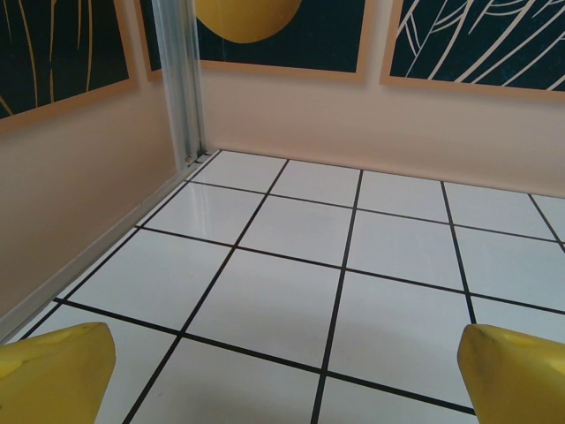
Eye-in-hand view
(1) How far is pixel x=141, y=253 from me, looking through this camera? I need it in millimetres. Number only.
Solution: 308
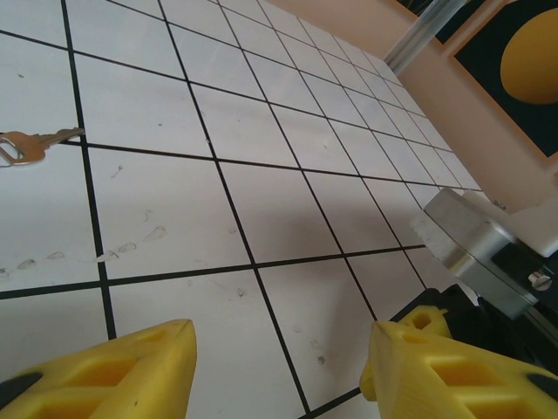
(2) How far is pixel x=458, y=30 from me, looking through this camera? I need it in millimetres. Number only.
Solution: 779
